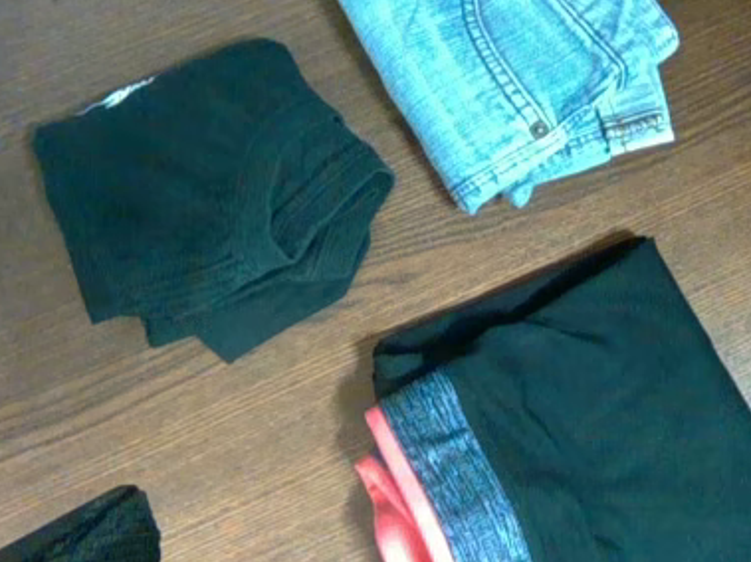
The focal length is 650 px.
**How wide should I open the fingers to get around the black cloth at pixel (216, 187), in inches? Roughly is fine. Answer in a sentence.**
The width of the black cloth at pixel (216, 187) is 6 in.

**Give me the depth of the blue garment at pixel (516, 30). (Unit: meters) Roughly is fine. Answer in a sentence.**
Along the camera's viewing axis, the blue garment at pixel (516, 30) is 0.35 m out.

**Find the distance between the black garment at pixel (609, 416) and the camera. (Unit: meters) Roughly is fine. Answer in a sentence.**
The distance from the camera to the black garment at pixel (609, 416) is 0.34 m.

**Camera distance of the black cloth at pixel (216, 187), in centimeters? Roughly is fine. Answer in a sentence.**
Along the camera's viewing axis, the black cloth at pixel (216, 187) is 34 cm out.

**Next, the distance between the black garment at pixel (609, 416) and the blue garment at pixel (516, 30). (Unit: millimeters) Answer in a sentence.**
The distance separating the black garment at pixel (609, 416) and the blue garment at pixel (516, 30) is roughly 214 mm.

